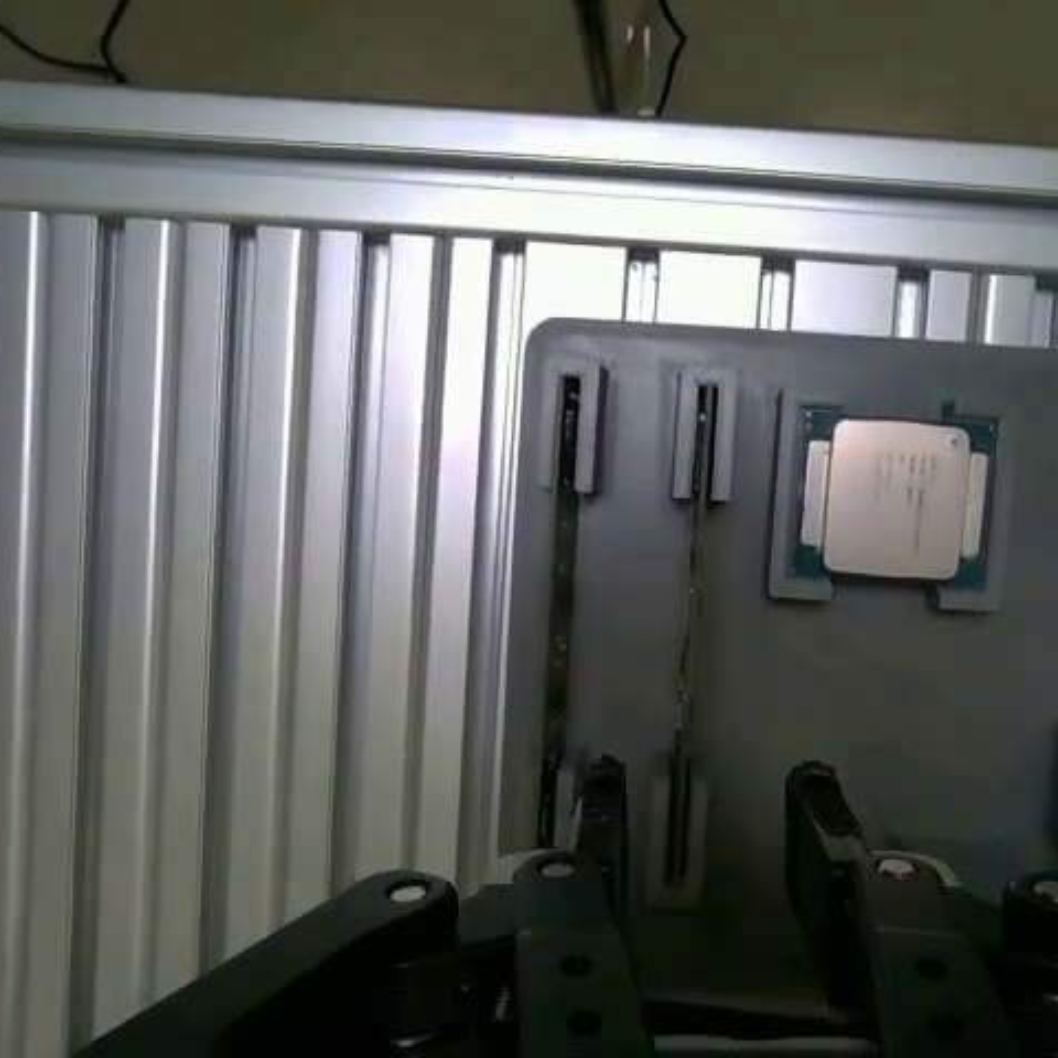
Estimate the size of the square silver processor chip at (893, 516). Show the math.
Real span ≈ 4.1 cm
Opposite edges: (889, 575), (902, 421)
Span in the image = √((902 - 889)² + (575 - 421)²) = 155 px
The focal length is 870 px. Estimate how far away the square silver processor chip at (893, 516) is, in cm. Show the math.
Distance from the camera = focal length · real span / span in the image = 870 · 4.1 / 155 = 23.0 cm
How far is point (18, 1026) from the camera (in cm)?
26.9
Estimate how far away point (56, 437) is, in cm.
26.1
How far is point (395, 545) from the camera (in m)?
0.262
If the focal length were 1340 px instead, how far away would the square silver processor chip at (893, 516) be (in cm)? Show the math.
Distance from the camera = focal length · real span / span in the image = 1340 · 4.1 / 155 = 35.4 cm
